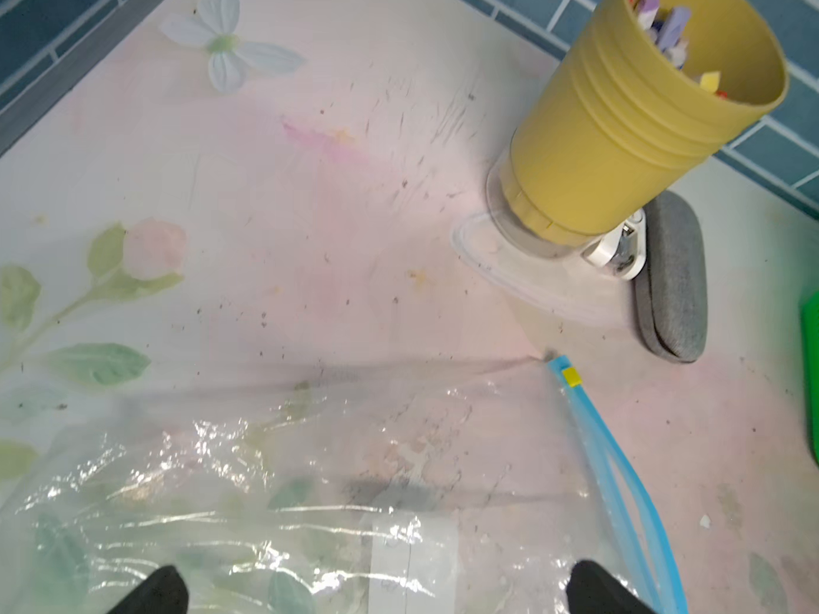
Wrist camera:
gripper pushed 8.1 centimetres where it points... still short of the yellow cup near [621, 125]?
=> yep
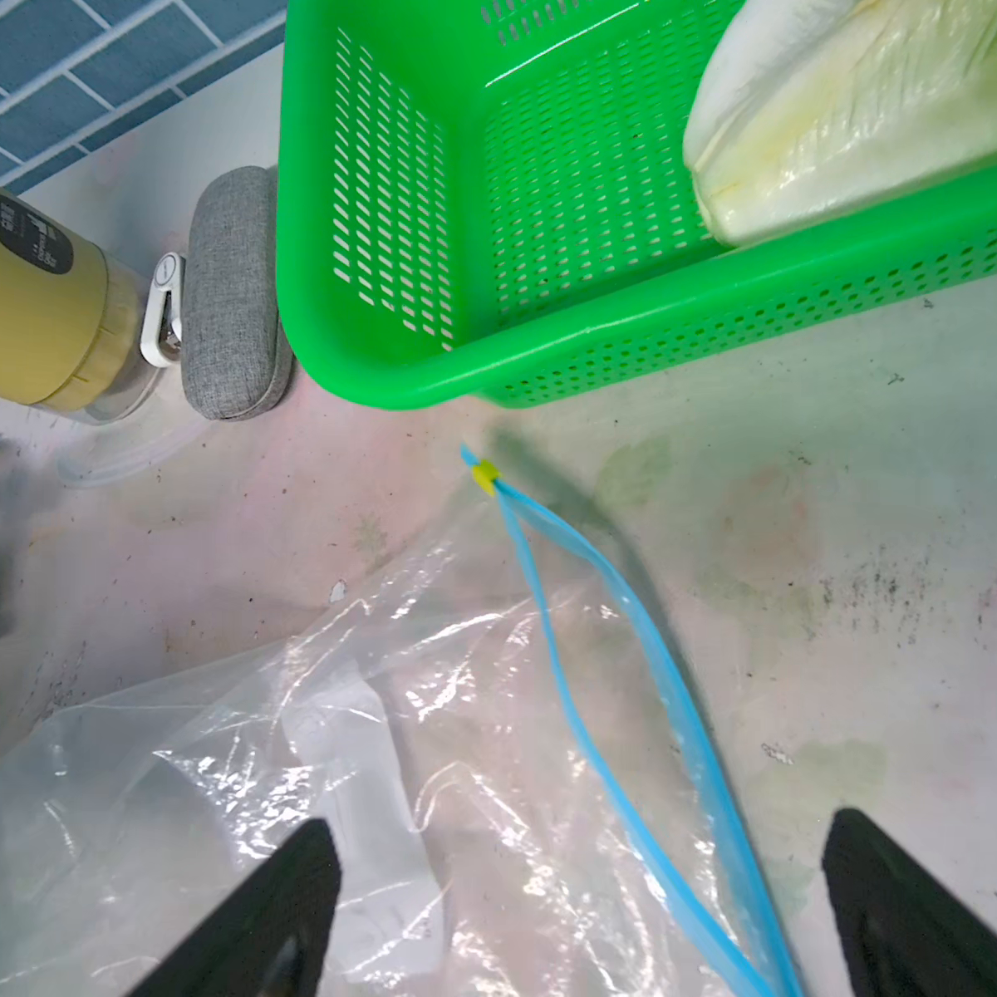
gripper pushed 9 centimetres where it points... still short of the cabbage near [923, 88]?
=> yep
